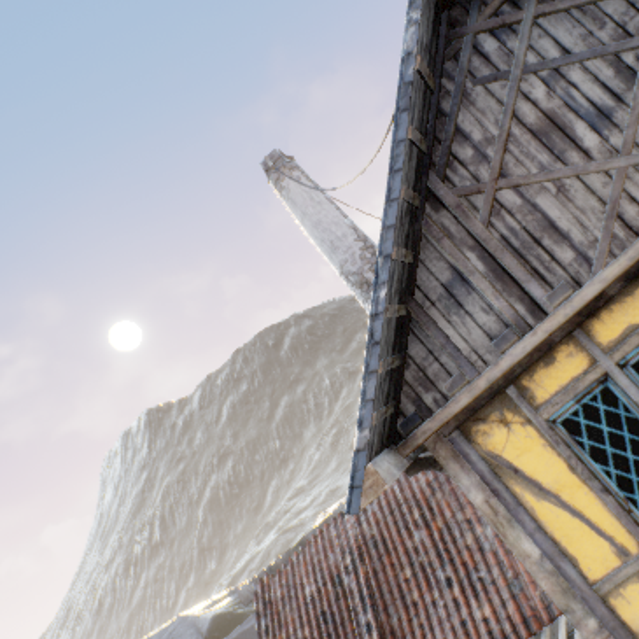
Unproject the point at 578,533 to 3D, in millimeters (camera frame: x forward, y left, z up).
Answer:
(4823, -2318, -1883)

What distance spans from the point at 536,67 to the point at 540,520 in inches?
158

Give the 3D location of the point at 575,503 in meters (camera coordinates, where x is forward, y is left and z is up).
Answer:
(4.82, -2.29, -1.62)

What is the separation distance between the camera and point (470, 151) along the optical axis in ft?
15.9

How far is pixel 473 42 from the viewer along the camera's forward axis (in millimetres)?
4773

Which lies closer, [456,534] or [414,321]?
[414,321]

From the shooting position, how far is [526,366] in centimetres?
491

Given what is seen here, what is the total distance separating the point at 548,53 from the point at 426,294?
234cm

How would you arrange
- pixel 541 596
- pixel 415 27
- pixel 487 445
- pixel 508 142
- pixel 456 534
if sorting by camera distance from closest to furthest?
pixel 415 27, pixel 508 142, pixel 487 445, pixel 541 596, pixel 456 534

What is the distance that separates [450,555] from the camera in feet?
30.4

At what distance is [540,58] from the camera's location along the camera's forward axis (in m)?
4.56

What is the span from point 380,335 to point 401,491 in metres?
6.80

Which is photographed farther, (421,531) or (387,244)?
(421,531)

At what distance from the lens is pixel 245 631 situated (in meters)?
28.4

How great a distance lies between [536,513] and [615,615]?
103 centimetres

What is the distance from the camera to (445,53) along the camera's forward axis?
193 inches

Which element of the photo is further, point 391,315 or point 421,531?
point 421,531

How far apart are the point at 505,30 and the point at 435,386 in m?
3.22

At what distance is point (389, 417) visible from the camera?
5.15 meters

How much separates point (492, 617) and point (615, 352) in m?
5.31

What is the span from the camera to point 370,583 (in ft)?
32.8

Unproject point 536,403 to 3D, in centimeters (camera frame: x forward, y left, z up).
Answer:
(493, -199, -75)

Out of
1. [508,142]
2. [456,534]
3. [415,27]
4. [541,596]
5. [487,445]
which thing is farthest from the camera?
[456,534]
